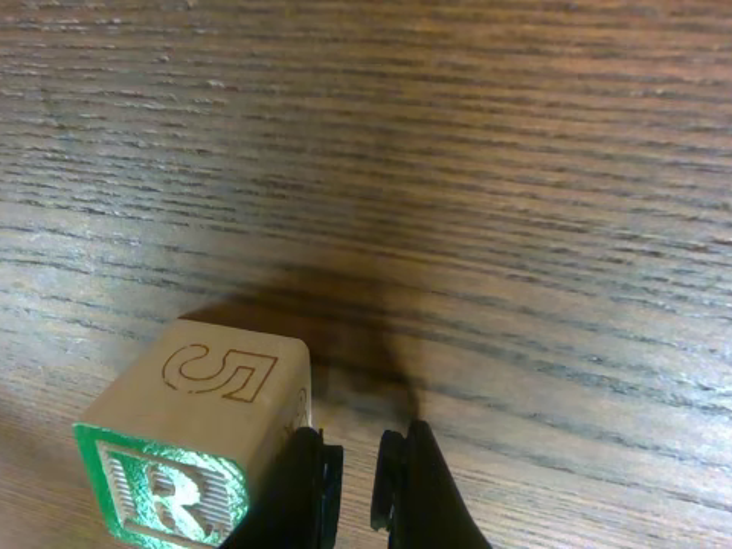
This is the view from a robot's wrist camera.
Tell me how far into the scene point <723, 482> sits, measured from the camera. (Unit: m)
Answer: 0.091
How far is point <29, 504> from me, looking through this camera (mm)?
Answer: 151
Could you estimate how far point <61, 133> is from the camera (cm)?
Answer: 8.5
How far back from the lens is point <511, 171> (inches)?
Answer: 2.9
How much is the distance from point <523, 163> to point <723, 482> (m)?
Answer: 0.069
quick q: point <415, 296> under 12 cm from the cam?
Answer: Yes
